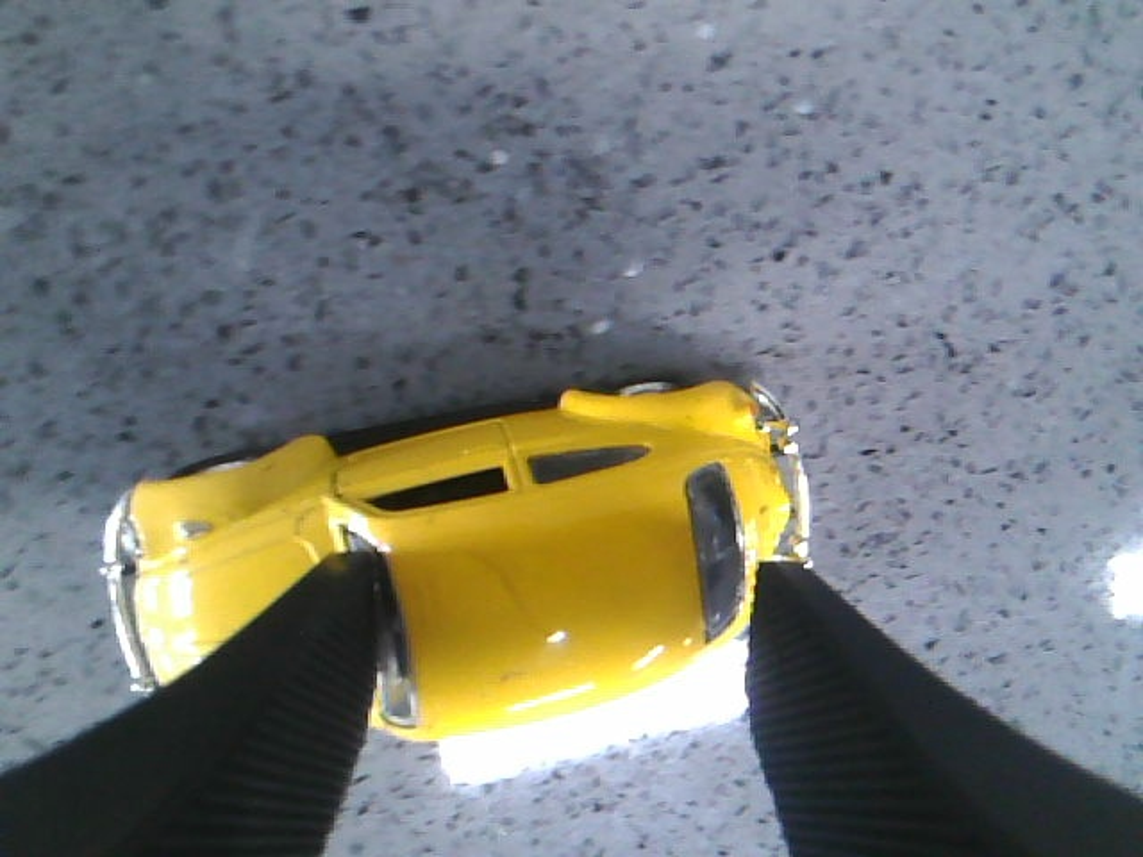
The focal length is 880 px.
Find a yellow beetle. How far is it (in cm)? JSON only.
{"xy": [574, 545], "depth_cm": 11.3}
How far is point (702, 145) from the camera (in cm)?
14.8
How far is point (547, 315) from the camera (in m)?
0.148
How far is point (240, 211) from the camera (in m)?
0.136
